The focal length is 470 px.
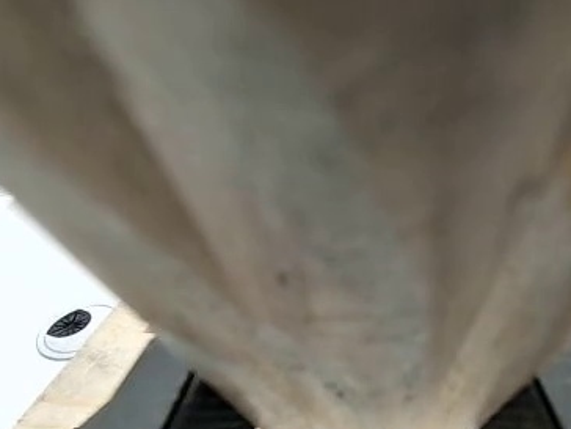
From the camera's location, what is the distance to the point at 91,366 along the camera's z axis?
0.291 metres

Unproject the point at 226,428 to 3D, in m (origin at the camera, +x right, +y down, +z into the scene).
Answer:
(-0.009, 0.034, 0.074)

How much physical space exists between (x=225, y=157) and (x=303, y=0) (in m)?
0.016

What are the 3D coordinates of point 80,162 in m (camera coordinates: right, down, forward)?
(-0.019, -0.005, 0.050)

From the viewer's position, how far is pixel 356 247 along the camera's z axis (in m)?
0.051

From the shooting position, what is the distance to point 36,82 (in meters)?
0.047

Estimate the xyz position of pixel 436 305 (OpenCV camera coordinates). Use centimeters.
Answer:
(1.9, 1.1, 5.5)

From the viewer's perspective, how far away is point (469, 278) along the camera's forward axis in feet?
0.173

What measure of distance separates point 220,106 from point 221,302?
26 mm

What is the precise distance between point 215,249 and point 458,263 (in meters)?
0.028

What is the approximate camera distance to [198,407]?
66 mm

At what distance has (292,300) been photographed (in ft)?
0.192

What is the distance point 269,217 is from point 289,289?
11 mm

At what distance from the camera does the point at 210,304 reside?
61 mm

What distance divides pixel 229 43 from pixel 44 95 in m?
0.017

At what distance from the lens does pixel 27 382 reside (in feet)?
1.060

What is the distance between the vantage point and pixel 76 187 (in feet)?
0.170
